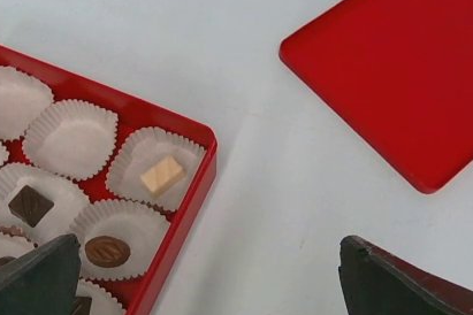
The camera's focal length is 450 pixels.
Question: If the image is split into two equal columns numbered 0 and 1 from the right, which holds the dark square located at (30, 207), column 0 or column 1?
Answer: column 1

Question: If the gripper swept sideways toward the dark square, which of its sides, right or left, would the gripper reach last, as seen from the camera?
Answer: left

